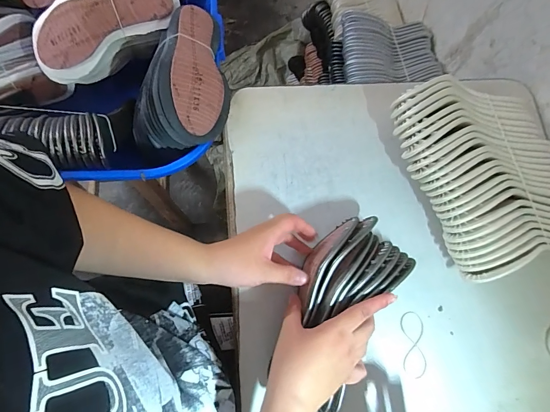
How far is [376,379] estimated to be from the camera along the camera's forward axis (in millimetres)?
430

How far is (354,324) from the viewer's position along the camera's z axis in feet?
1.155

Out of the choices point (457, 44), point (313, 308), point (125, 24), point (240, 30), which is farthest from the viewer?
point (240, 30)

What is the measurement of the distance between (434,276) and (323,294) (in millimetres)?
191

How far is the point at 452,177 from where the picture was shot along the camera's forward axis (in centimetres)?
42.5

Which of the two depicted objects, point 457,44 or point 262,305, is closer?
point 262,305

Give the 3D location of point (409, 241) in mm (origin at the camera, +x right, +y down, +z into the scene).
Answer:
(196, 52, 475)

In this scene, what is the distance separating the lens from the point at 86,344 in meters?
0.211

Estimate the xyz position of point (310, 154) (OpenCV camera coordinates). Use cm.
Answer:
(5.4, -7.9, 49.8)

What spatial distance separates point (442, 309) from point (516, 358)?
0.114 m

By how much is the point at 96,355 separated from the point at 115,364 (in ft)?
0.050

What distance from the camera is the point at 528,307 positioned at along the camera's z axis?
1.501ft

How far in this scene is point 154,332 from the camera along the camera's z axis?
337 mm

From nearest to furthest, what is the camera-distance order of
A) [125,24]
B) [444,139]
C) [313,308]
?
[313,308], [444,139], [125,24]

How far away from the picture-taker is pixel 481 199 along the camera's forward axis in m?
0.418

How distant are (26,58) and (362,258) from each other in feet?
2.215

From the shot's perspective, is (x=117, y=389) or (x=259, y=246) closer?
(x=117, y=389)

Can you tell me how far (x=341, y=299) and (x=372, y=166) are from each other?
0.730 ft

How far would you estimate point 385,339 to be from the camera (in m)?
0.435

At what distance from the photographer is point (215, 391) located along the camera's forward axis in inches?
14.10

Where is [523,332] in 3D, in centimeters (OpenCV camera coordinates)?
(34.3, 17.5, 44.9)

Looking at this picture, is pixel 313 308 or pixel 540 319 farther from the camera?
pixel 540 319

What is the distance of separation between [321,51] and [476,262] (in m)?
0.818
